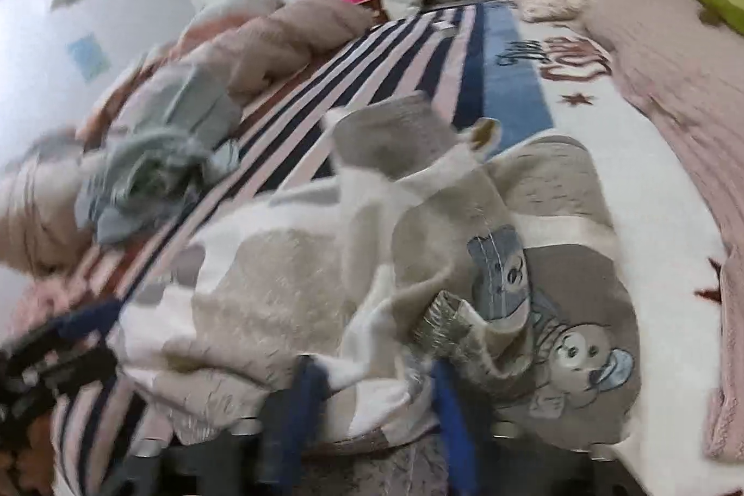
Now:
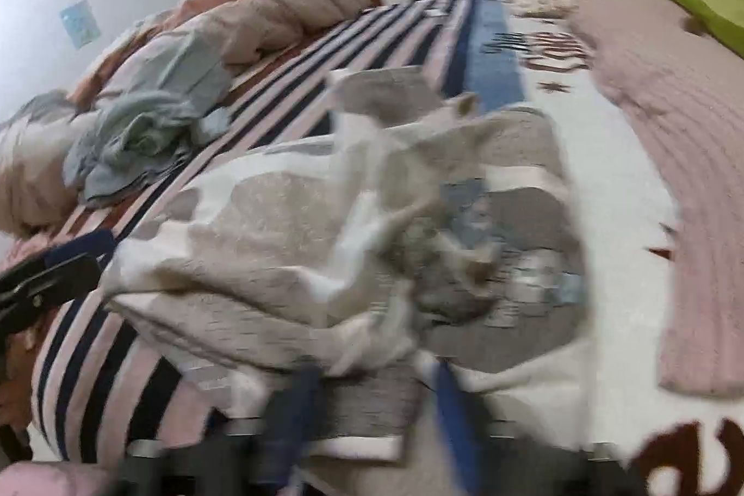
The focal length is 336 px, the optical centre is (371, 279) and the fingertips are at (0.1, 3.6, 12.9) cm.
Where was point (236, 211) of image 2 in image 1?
[242, 276]
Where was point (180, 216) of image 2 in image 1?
[185, 278]
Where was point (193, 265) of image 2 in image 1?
[198, 346]
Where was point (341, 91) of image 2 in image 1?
[341, 139]
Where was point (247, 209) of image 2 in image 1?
[254, 274]
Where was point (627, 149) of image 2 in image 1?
[664, 168]
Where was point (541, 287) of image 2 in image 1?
[587, 370]
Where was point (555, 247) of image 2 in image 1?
[603, 321]
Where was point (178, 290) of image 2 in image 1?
[184, 369]
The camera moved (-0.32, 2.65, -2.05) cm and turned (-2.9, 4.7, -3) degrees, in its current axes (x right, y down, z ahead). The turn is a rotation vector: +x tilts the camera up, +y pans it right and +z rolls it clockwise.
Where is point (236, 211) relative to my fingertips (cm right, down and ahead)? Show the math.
Match in image 1: (242, 276)
Lens distortion: too large to triangulate
Depth ~ 18.0 cm
Right of the camera ~ -7.7 cm
Down from the camera ~ -4.0 cm
From the fingertips = (right, down, depth) - fingertips = (-7.7, -4.0, 18.0) - (0.1, 3.6, 12.9) = (-7.8, -7.6, 5.1) cm
Between the fingers? no
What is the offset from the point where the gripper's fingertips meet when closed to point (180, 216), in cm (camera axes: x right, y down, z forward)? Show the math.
Match in image 1: (185, 278)
Lens distortion: too large to triangulate
Depth ~ 19.6 cm
Right of the camera ~ -12.7 cm
Down from the camera ~ -4.3 cm
From the fingertips = (right, down, depth) - fingertips = (-12.7, -4.3, 19.6) - (0.1, 3.6, 12.9) = (-12.8, -7.9, 6.7) cm
Between the fingers? no
